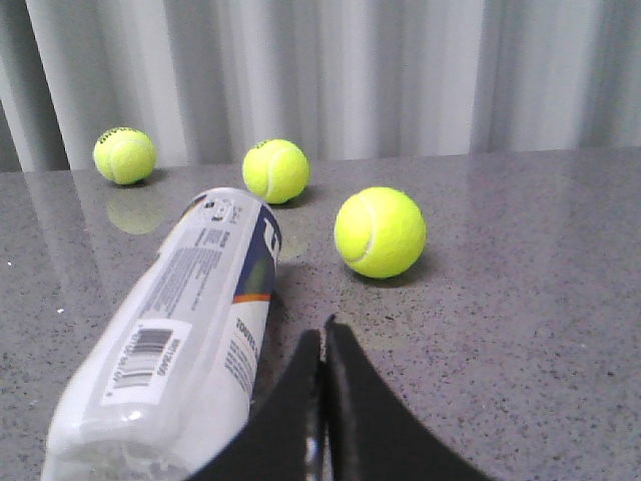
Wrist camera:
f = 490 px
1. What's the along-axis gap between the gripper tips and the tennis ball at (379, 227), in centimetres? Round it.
I'd say 21 cm.
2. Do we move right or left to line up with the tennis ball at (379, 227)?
Easy: right.
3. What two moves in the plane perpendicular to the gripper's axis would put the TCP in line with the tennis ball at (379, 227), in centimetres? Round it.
It's 4 cm right and 5 cm down in the gripper's frame.
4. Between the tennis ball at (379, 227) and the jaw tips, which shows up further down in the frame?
The jaw tips are further down in the frame.
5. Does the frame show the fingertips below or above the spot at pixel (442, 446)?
In the frame, the fingertips are above the spot at pixel (442, 446).
